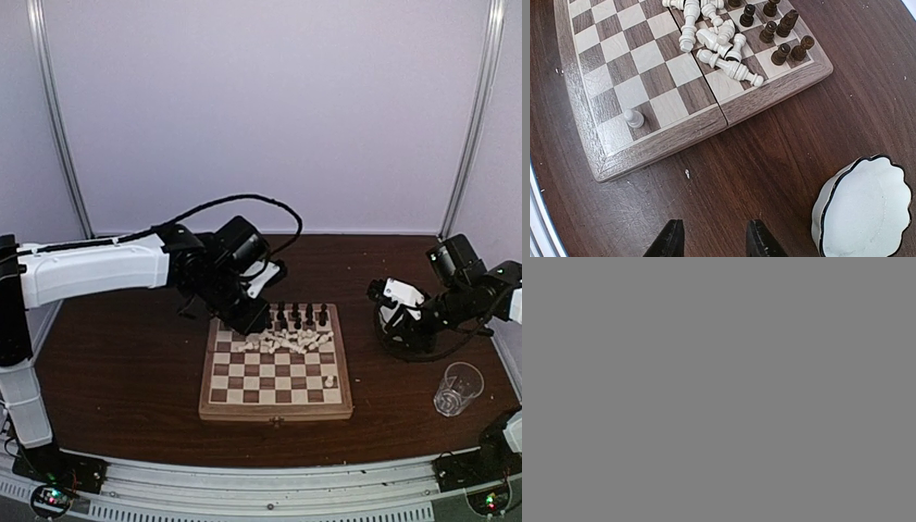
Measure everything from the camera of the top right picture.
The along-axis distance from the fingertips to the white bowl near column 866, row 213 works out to 7.8 centimeters.
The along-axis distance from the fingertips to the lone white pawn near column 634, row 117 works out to 11.6 centimeters.
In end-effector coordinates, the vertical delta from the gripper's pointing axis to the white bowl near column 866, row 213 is 10.8 centimeters down.
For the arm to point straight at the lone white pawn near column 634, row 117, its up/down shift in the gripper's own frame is 0.4 centimeters up.
